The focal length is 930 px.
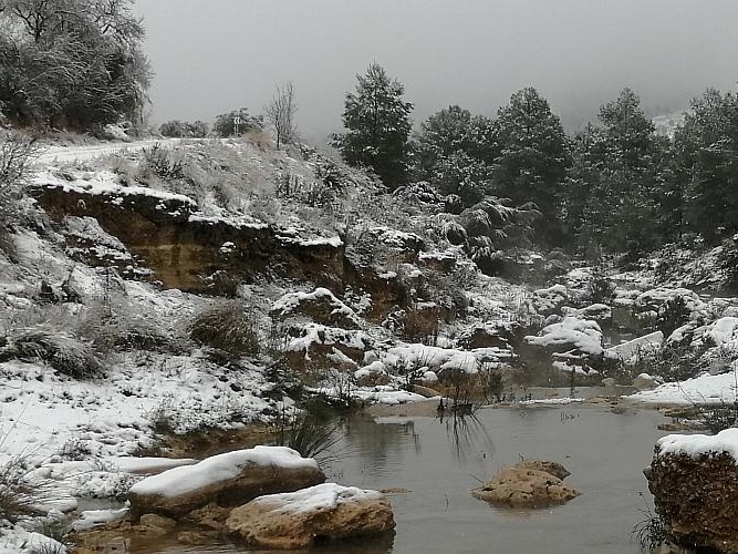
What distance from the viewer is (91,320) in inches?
469

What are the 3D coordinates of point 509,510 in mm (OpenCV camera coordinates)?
(1168, 1900, 7560)

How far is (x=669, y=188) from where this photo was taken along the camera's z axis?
4146 centimetres

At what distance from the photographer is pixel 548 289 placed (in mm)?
33475

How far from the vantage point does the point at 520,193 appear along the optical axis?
4740 centimetres

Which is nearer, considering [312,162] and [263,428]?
[263,428]

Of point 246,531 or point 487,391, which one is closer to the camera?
point 246,531

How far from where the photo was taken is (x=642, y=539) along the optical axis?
6441mm

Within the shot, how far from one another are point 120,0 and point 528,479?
109ft

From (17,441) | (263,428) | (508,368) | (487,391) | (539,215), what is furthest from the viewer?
(539,215)

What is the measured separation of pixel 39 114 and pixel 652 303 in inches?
744

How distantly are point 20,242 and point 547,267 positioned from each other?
26.9m

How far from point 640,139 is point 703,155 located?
571 inches

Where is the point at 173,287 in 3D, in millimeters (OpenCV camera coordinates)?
(-3275, 187, 17864)

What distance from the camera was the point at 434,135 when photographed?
49.7 meters

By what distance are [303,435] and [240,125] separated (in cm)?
2439

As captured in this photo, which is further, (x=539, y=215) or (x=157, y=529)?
(x=539, y=215)

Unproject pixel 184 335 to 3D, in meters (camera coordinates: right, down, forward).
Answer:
(-2.24, 0.75, 12.93)

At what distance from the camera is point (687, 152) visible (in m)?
42.1

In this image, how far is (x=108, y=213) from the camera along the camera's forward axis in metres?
18.0

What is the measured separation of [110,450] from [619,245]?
3768 centimetres

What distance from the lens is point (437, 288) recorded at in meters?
24.0

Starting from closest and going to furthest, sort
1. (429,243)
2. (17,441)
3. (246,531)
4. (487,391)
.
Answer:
(246,531), (17,441), (487,391), (429,243)
